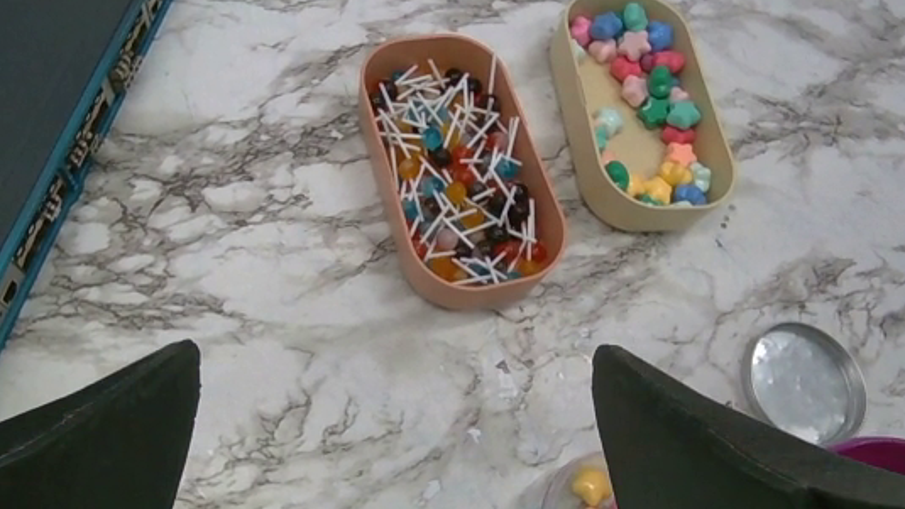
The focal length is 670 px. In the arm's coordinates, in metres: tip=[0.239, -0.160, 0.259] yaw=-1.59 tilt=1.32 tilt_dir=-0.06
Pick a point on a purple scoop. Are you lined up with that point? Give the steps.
Purple scoop: pixel (902, 455)
Where the gripper would land if it went straight down: (340, 498)
Gap right in the image ~ 0.220 m
Gap up in the image ~ 0.002 m
Image right, in the arm's axes = (cos(yaw), sin(yaw)) = (cos(-1.59), sin(-1.59)) = (-0.019, -1.000)
Image up, in the arm's axes = (-sin(yaw), cos(yaw)) = (1.000, -0.019)
Move = gap right * image right + gap up * image up = 0.220 * (-0.019, -1.000) + 0.002 * (1.000, -0.019) = (-0.002, -0.220) m
New position = tip + move = (0.239, -0.160) + (-0.002, -0.220) = (0.237, -0.380) m
Length of the move = sqrt((-0.002)**2 + (-0.220)**2) = 0.220 m
Lined up (within 0.02 m)? 0.220 >= 0.02, so no
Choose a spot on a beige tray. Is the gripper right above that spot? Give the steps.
Beige tray: pixel (616, 213)
Where the gripper would land if it went straight down: (340, 498)
Gap right in the image ~ 0.173 m
Gap up in the image ~ 0.184 m
Image right, in the arm's axes = (cos(yaw), sin(yaw)) = (cos(-1.59), sin(-1.59)) = (-0.019, -1.000)
Image up, in the arm's axes = (-sin(yaw), cos(yaw)) = (1.000, -0.019)
Move = gap right * image right + gap up * image up = 0.173 * (-0.019, -1.000) + 0.184 * (1.000, -0.019) = (0.181, -0.176) m
New position = tip + move = (0.239, -0.160) + (0.181, -0.176) = (0.420, -0.336) m
Length of the move = sqrt(0.181**2 + (-0.176)**2) = 0.252 m
Lined up (within 0.02 m)? 0.252 >= 0.02, so no
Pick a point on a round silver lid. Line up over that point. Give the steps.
Round silver lid: pixel (804, 386)
Where the gripper would land if it went straight down: (340, 498)
Gap right in the image ~ 0.309 m
Gap up in the image ~ 0.079 m
Image right, in the arm's axes = (cos(yaw), sin(yaw)) = (cos(-1.59), sin(-1.59)) = (-0.019, -1.000)
Image up, in the arm's axes = (-sin(yaw), cos(yaw)) = (1.000, -0.019)
Move = gap right * image right + gap up * image up = 0.309 * (-0.019, -1.000) + 0.079 * (1.000, -0.019) = (0.073, -0.311) m
New position = tip + move = (0.239, -0.160) + (0.073, -0.311) = (0.312, -0.471) m
Length of the move = sqrt(0.073**2 + (-0.311)**2) = 0.319 m
Lined up to begin with (within 0.02 m)? 0.319 >= 0.02, so no
